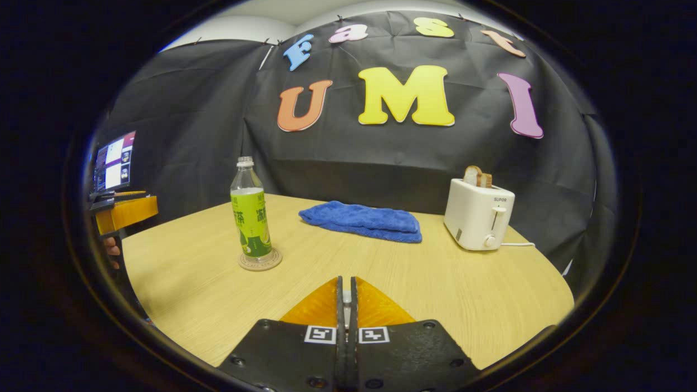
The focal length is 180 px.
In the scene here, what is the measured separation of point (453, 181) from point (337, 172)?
43.5cm

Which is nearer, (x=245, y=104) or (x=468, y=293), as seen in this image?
(x=468, y=293)

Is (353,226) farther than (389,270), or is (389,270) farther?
(353,226)

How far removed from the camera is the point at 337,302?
0.098 m

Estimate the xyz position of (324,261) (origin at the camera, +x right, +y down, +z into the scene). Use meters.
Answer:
(-0.046, 0.144, 0.319)

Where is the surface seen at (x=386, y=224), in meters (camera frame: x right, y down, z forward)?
(0.100, 0.085, 0.458)

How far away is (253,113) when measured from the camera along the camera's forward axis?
817 millimetres

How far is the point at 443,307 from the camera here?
7.13 inches

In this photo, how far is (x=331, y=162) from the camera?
0.702 m

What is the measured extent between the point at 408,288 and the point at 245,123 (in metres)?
1.141

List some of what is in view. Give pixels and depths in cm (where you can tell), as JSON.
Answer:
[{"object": "white lid knob", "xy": [346, 297], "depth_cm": 10.7}, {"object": "white toaster", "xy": [479, 214], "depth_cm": 30.5}, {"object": "clear water bottle", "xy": [250, 219]}, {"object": "folded blue towel", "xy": [362, 219], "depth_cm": 49.8}, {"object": "round coaster", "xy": [261, 266], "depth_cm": 27.4}]

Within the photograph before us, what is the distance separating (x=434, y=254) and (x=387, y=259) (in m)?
0.114

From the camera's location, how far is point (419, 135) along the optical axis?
0.548m

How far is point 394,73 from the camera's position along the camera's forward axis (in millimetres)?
524

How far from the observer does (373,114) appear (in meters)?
0.610

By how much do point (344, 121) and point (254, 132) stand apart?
0.541 m

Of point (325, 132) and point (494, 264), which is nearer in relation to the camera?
point (494, 264)

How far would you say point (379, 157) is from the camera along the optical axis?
626mm
